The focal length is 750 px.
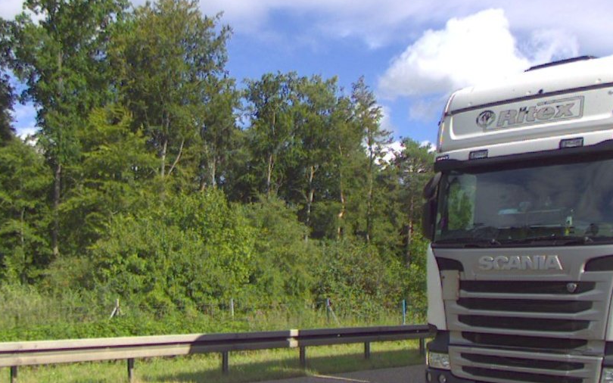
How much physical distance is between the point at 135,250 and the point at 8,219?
121 ft

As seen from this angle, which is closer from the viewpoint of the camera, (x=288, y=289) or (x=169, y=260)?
(x=169, y=260)

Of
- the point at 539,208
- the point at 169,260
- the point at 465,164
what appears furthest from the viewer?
the point at 169,260

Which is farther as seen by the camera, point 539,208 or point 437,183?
point 539,208

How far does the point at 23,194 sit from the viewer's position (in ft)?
183

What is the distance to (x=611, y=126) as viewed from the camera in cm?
749

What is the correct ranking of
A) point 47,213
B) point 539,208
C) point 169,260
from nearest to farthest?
point 539,208 < point 169,260 < point 47,213

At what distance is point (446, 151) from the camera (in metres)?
8.53

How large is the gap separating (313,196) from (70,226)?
2818 centimetres

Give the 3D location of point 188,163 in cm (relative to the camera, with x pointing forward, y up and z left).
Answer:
(7053, 259, 1114)

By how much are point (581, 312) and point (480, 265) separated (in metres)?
1.06

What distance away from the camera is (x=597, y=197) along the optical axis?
9581mm

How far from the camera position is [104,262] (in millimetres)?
22949

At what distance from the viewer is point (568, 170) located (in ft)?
32.2

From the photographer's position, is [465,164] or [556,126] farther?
[465,164]

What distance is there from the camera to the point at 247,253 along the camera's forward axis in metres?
26.2

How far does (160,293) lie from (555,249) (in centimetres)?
1550

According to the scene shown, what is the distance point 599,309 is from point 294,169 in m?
70.7

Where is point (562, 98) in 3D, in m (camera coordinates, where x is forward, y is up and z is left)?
(8.08, 0.84, -2.44)

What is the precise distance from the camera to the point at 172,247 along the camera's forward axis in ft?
77.4

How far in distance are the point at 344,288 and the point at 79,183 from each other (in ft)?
124

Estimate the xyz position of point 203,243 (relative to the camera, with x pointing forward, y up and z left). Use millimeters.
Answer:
(24734, -1631, 3445)

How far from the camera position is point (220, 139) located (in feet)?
263
